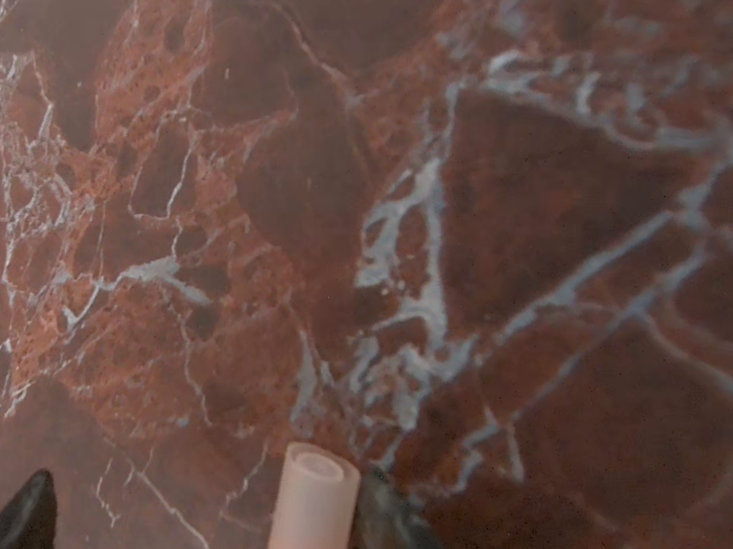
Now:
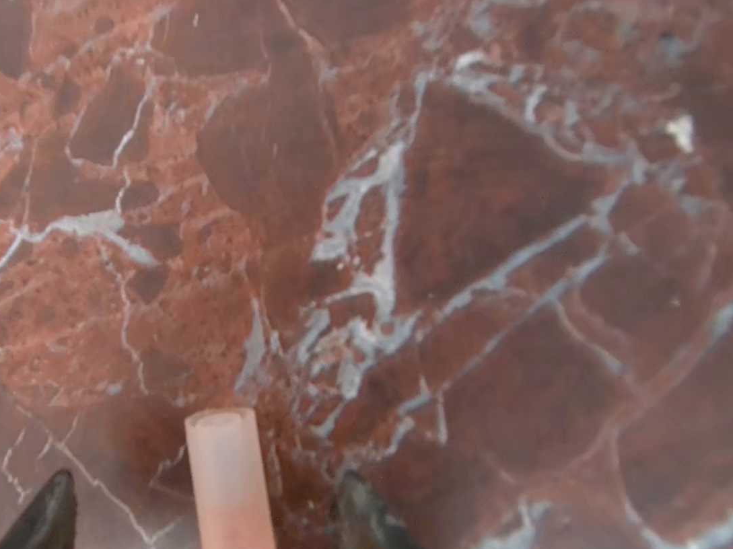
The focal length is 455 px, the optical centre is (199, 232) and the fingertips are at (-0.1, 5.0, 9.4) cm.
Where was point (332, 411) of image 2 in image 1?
[390, 443]
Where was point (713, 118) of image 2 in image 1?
out of view
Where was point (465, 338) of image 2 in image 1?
[532, 361]
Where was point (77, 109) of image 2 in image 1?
[135, 170]
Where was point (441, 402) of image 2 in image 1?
[512, 434]
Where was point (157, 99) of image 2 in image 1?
[199, 150]
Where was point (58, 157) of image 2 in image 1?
[122, 213]
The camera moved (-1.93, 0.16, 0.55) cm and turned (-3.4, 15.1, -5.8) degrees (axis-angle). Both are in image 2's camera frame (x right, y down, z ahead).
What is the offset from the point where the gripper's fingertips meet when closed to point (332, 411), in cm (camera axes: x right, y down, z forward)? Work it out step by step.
Same point in image 1: (390, 443)
Lens distortion: small
With the camera's turn undone = (390, 443) rotated by (3.4, -15.1, 5.8) degrees = (239, 410)
Shift in x = 239 − 332 = -93 px
Pixels from centre = 239 − 199 = 40 px
Depth = (focal length × move right − pixels from centre × move ahead) ÷ shift = (455 × (-1.93) − 40 × 0.55) ÷ (-93) = (-878.15 − 22) ÷ (-93) = -900.15 ÷ (-93) = 9.7 cm
Right of the camera ≈ 2.8 cm
Down from the camera ≈ 3.6 cm
From the fingertips = (right, down, depth) − fingertips = (2.8, 3.6, 9.7) − (-0.1, 5.0, 9.4) = (2.9, -1.4, 0.3) cm
Would the fingertips close on that exact spot? maybe
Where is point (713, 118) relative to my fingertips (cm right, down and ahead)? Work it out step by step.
Same point in image 1: out of view, so can't triangulate
Depth by eye ≈ 8.8 cm
Right of the camera = (x − centre x) × depth ÷ focal length = (713 − 199) × 8.8 ÷ 455 = 9.9 cm
Down from the camera = (y − centre y) × depth ÷ focal length = (118 − 232) × 8.8 ÷ 455 = -2.2 cm
From the fingertips = (right, down, depth) − fingertips = (9.9, -2.2, 8.8) − (-0.1, 5.0, 9.4) = (10.0, -7.2, -0.6) cm
Would the fingertips close on that exact spot? no
